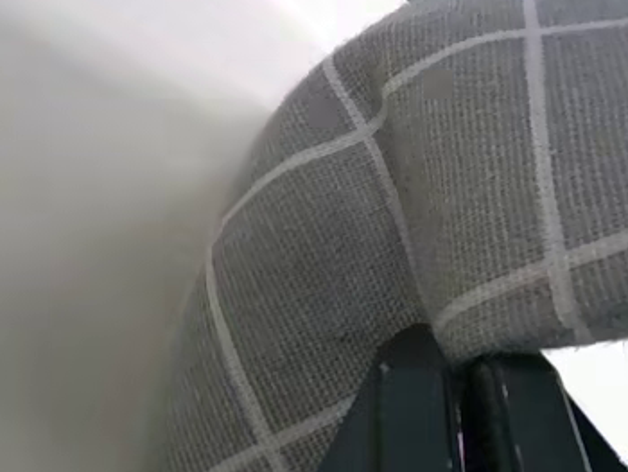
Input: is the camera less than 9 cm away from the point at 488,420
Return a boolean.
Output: True
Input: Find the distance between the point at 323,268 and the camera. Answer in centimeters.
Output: 10.6 cm
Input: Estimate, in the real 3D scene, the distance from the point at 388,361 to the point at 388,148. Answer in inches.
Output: 1.6 in
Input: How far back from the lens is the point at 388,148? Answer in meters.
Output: 0.109 m
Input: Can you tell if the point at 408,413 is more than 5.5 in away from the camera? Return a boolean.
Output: False
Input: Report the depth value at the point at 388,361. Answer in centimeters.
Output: 7.8 cm
